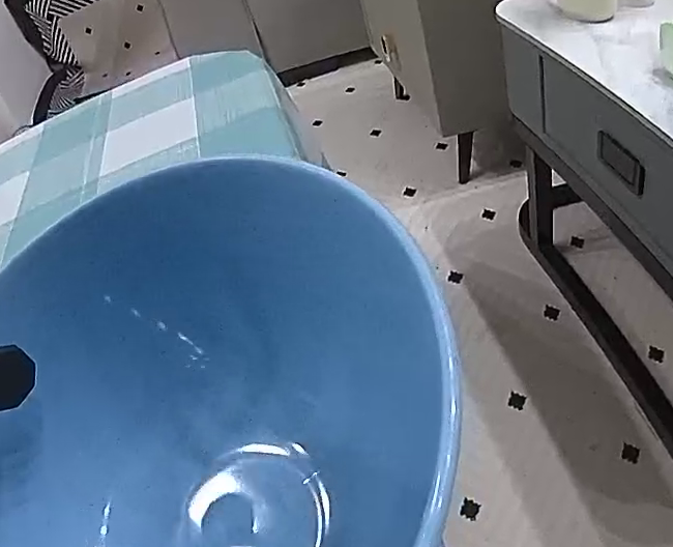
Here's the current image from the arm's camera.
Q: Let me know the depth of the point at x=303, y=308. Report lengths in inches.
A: I'd say 7.0in.
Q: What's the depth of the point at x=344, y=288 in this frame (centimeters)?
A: The camera is 16.2cm from the point at x=344, y=288.
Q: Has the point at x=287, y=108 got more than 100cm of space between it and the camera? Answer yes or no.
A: no
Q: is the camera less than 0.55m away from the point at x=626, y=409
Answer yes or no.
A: no
